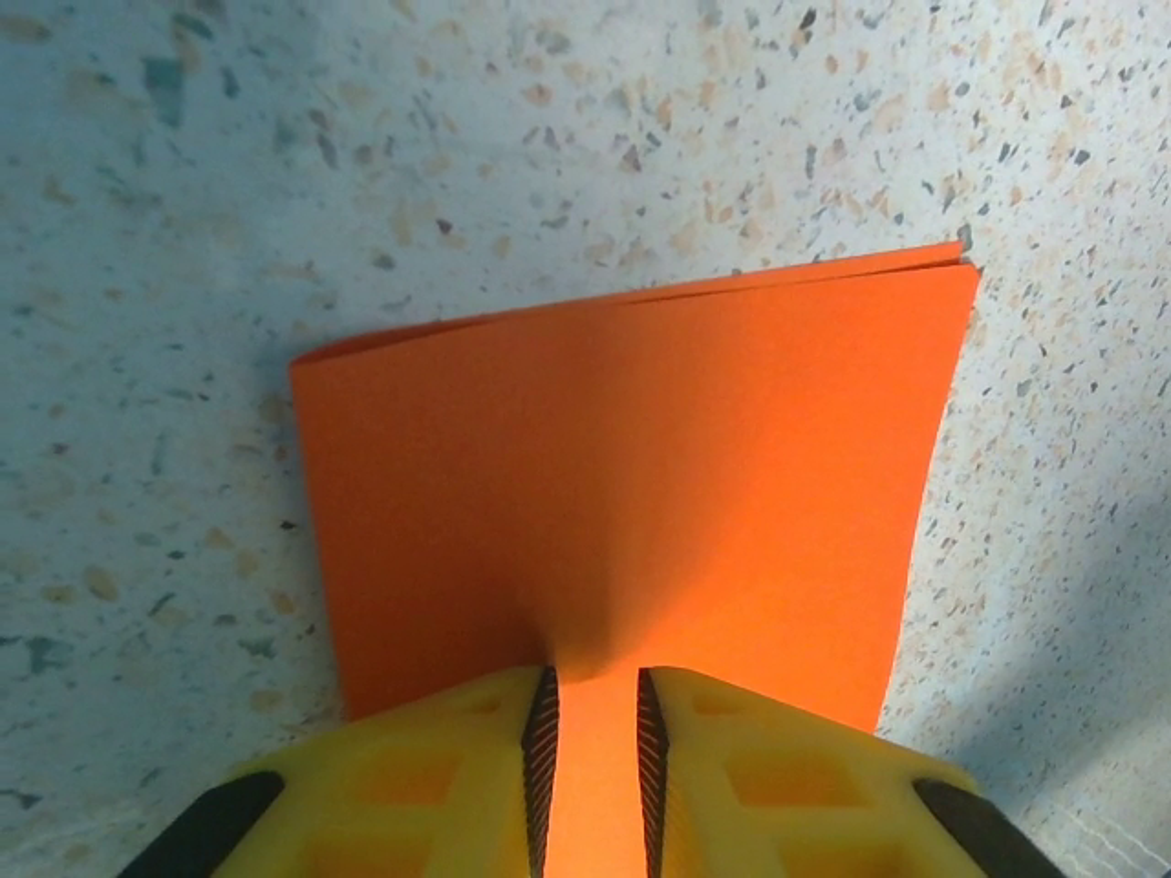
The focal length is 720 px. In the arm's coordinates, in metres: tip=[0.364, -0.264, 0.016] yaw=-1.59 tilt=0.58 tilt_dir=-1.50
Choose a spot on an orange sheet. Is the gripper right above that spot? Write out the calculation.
Orange sheet: pixel (608, 485)
Where the gripper would land: (583, 686)
Offset right in the image: about 0.003 m
Offset up in the image: about 0.029 m
Image right, in the arm's axes = (cos(yaw), sin(yaw)) = (cos(-1.59), sin(-1.59)) = (-0.019, -1.000)
Image up, in the arm's axes = (-sin(yaw), cos(yaw)) = (1.000, -0.019)
Move = offset right * image right + offset up * image up = 0.003 * (-0.019, -1.000) + 0.029 * (1.000, -0.019) = (0.029, -0.004) m
Target = tip + move = (0.364, -0.264) + (0.029, -0.004) = (0.393, -0.268) m
Length of the move = sqrt(0.029^2 + (-0.004)^2) = 0.029 m
Lined up (within 0.02 m)? 0.029 >= 0.02, so no
